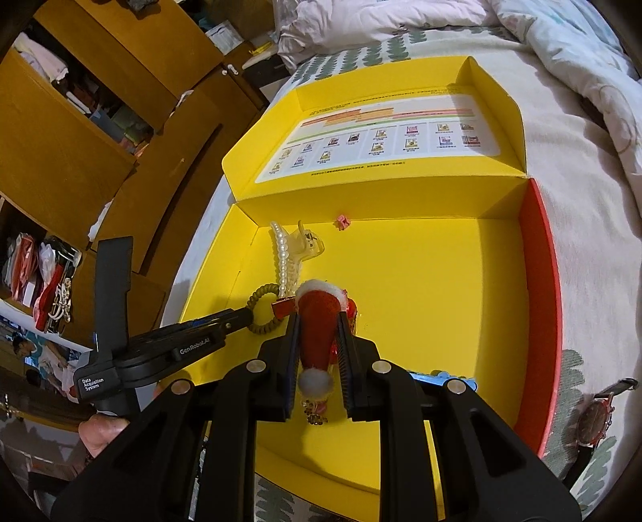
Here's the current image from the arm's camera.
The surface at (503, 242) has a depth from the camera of 17.2 cm.
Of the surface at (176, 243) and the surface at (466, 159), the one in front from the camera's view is the surface at (466, 159).
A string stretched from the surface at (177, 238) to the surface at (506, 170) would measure 106.5 cm.
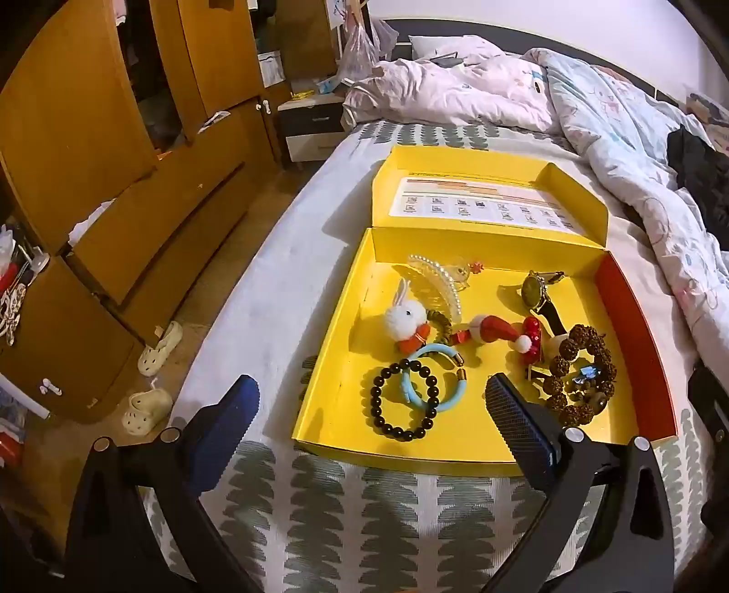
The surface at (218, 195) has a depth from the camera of 92.9 cm.
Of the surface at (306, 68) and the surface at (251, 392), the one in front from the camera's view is the surface at (251, 392).
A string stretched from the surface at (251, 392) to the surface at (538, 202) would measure 46.6 cm.
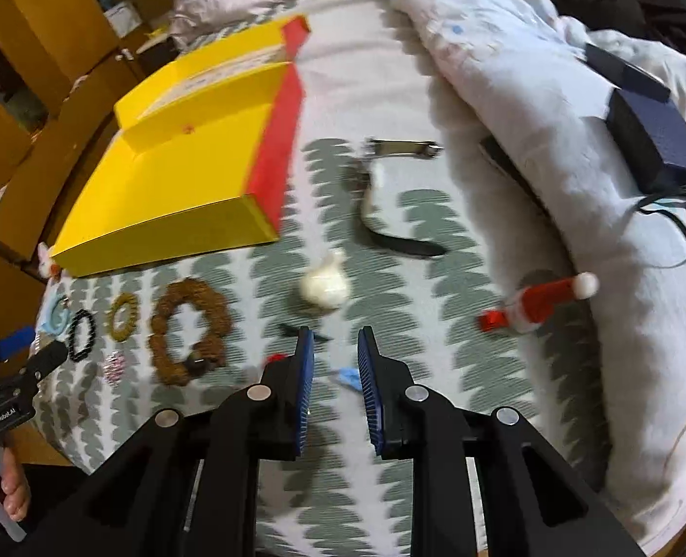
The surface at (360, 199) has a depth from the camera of 24.6 cm.
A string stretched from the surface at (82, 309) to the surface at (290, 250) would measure 29.8 cm.
